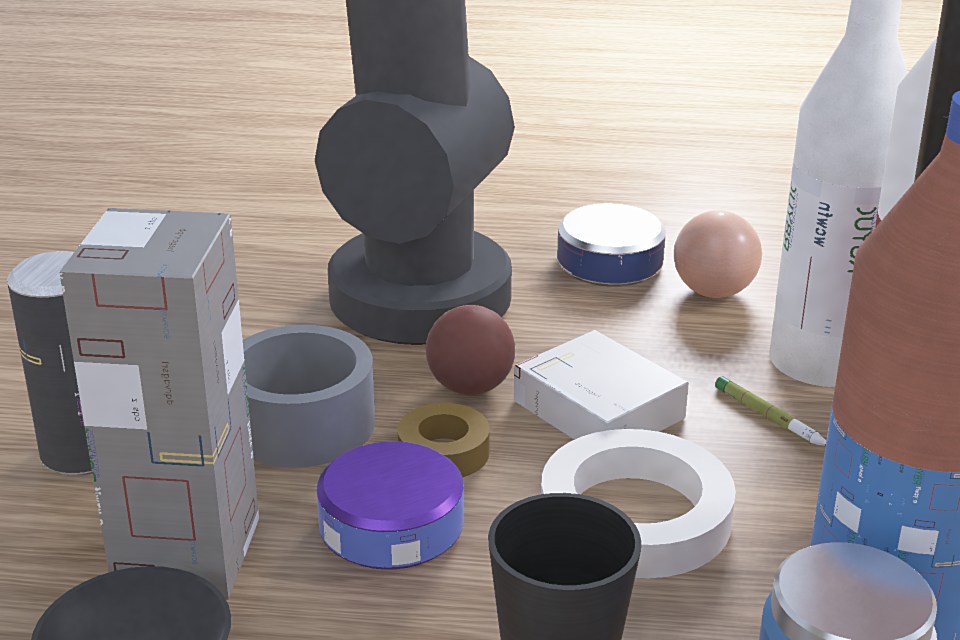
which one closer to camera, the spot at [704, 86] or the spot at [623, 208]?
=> spot at [623, 208]
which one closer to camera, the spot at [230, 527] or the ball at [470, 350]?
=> spot at [230, 527]
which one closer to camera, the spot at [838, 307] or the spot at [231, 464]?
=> spot at [231, 464]
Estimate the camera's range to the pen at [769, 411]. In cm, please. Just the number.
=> 92.3
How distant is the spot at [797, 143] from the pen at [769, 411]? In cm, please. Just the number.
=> 17.7
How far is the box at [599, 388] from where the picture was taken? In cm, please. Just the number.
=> 90.7
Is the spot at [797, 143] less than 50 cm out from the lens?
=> no
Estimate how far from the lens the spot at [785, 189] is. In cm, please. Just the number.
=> 124.8
